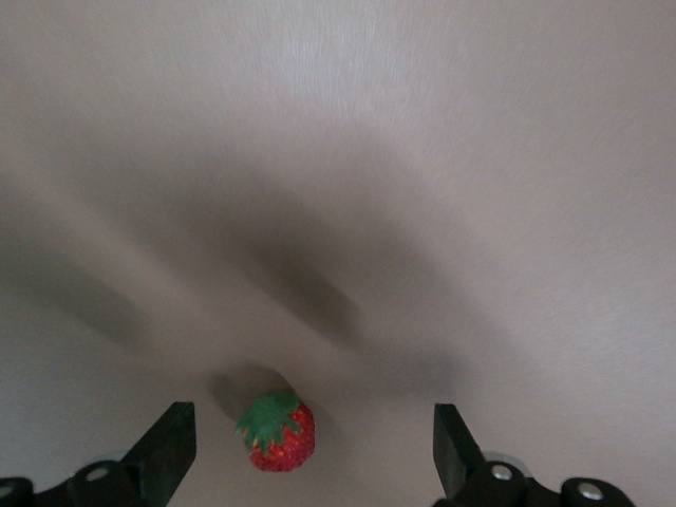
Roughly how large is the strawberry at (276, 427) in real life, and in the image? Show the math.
Real size ≈ 3.0 cm
Edges: (261, 396), (295, 466)
Size in pixels = sqrt((295 - 261)^2 + (466 - 396)^2) = 78 px
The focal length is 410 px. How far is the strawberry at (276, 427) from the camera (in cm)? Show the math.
Distance from the camera = focal length * real size / size in pixels = 410 * 3.0 / 78 = 15.8 cm
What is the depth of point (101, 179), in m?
0.144
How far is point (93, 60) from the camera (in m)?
0.133
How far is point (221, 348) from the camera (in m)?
0.165
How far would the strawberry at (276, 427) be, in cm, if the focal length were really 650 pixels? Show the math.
Distance from the camera = focal length * real size / size in pixels = 650 * 3.0 / 78 = 25.0 cm
